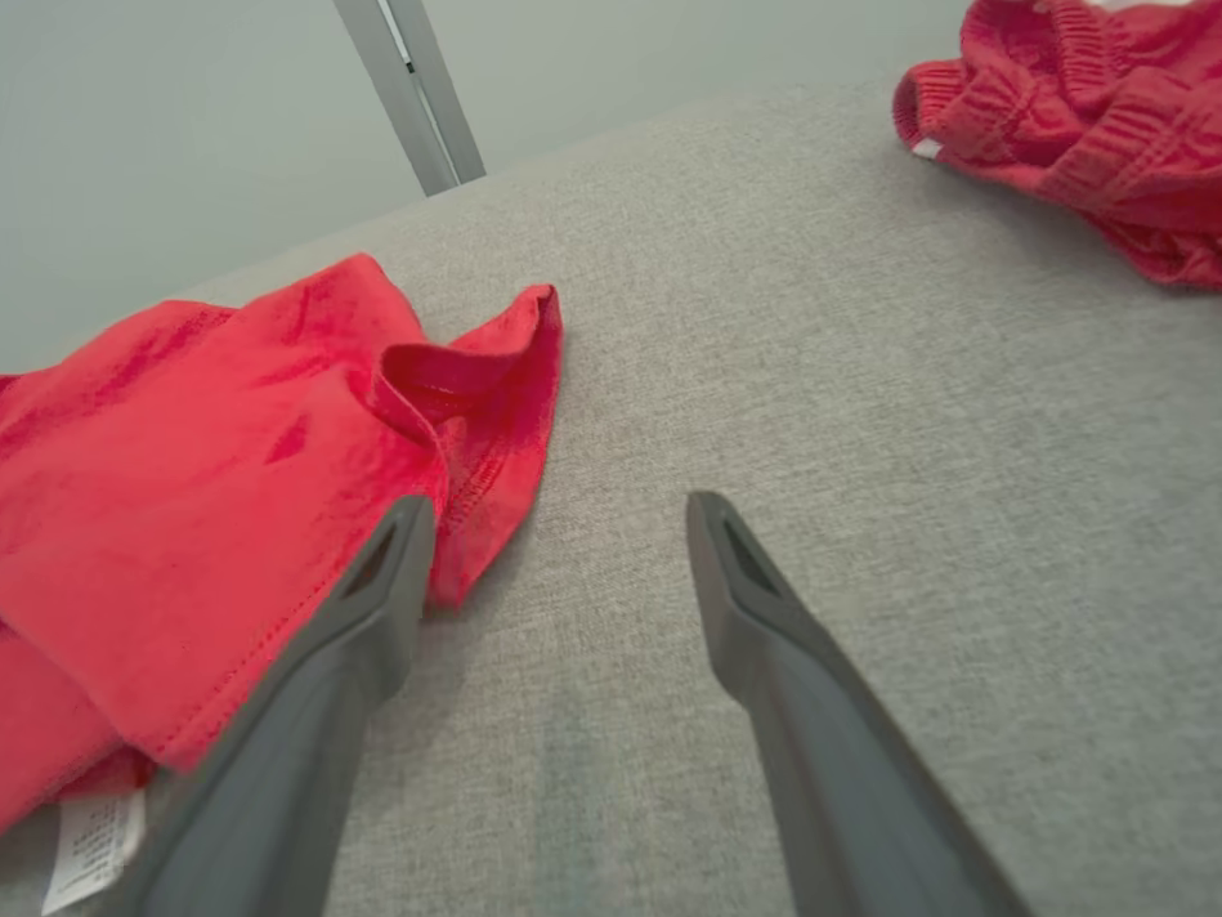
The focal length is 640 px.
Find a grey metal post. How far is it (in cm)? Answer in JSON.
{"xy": [412, 89], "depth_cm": 64.2}
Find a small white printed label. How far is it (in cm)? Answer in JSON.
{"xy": [94, 844], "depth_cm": 15.3}
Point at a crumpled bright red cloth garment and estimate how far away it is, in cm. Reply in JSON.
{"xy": [97, 490], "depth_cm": 20.8}
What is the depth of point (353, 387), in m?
0.207
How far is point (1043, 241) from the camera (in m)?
0.183
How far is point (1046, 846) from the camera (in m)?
0.100
